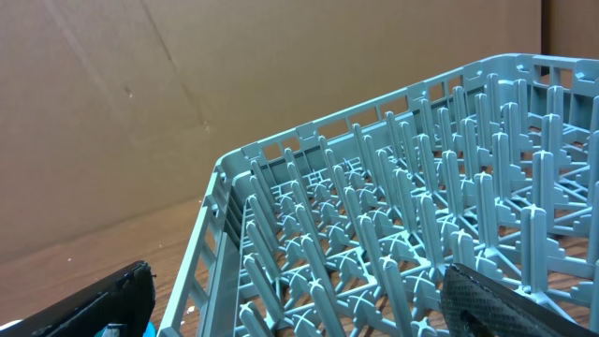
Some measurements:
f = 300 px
distance from camera to the surface at 351,53 (cm)? -> 55.8 cm
Depth-wise, how much farther is the surface at 83,142 than the surface at 297,227 (cm)? -> 19.0 cm
How far off is the surface at 237,158 from whoever took this picture (cm)? -> 49.6 cm
When you look at this photo, can you tell me which of the two, the surface at 503,203 or the surface at 393,164, is positioned farther away from the camera that took it? -> the surface at 393,164
Distance of the surface at 503,203 relative to the surface at 83,142 (cm)? -> 70.3 cm
What is the direct line distance between the surface at 351,53 and the surface at 237,158 (cm)? -> 28.4 cm
How far away does the surface at 267,120 sit from the point where this was shot (cm)? -> 59.9 cm
